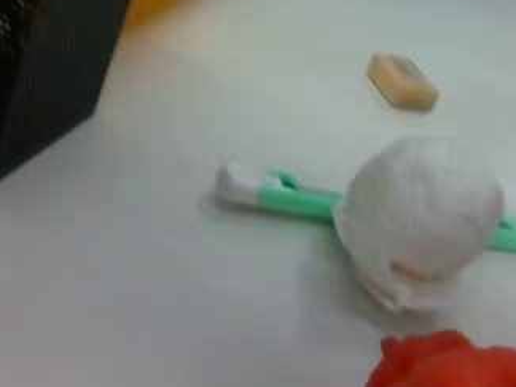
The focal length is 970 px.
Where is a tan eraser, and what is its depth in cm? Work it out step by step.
Position in the image: (400, 82)
Edge pixels: (373, 56), (429, 111)
Span in pixels = √((429 − 373)² + (111 − 56)²) = 78 px
True span ≈ 3.7 cm
Depth = focal length × true span ÷ span in pixels = 970 × 3.7 ÷ 78 = 46.0 cm
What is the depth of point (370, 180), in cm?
30.9
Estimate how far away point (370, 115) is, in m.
0.433
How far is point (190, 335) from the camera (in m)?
0.266
